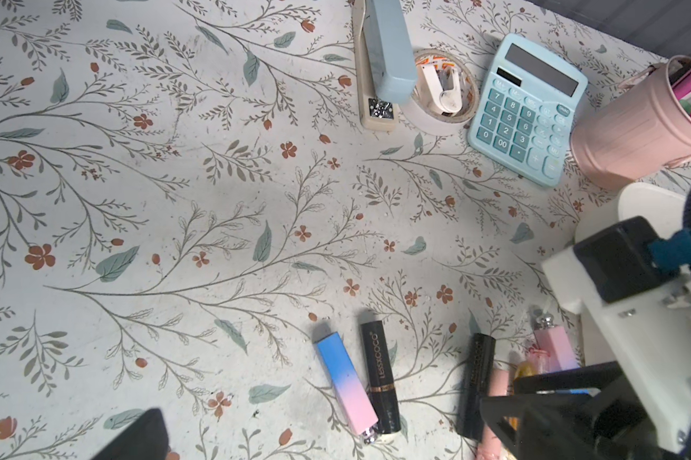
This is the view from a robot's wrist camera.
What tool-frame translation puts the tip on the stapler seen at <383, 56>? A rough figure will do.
4 centimetres right, 7 centimetres up, 29 centimetres forward

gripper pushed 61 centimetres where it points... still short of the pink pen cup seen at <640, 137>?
no

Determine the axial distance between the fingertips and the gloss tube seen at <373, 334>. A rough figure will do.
16 centimetres

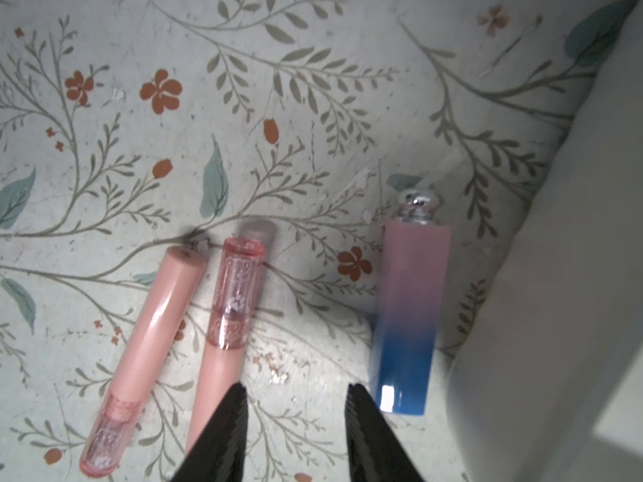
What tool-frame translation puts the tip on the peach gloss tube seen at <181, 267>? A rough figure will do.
5 centimetres left, 2 centimetres up, 4 centimetres forward

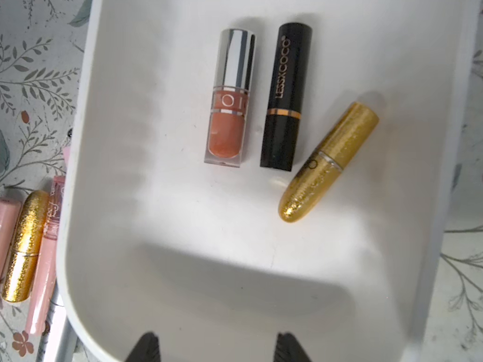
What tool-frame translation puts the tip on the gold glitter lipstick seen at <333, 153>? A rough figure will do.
6 centimetres right, 2 centimetres up, 10 centimetres forward

